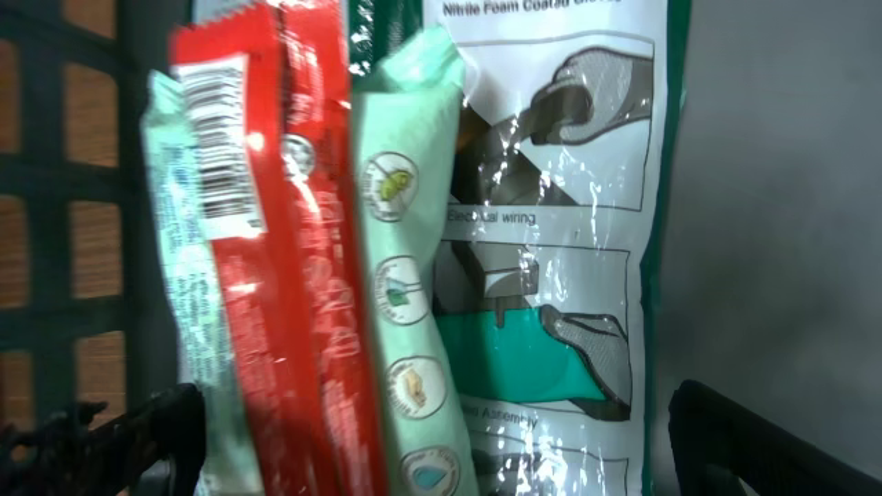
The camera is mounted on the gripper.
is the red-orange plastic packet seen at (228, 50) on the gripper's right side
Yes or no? no
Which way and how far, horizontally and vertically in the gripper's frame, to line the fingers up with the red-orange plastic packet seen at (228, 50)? left by 0.038 m and up by 0.069 m
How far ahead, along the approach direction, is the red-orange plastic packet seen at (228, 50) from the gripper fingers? approx. 0.017 m
